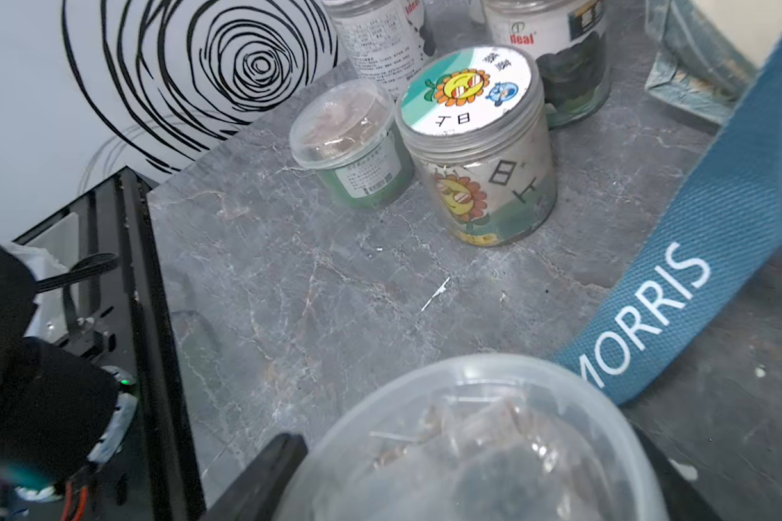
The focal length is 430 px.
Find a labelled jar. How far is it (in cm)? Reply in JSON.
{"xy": [471, 108], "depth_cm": 22.7}
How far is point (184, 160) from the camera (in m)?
0.517
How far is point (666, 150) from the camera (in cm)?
28.4
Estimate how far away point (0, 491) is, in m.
0.244
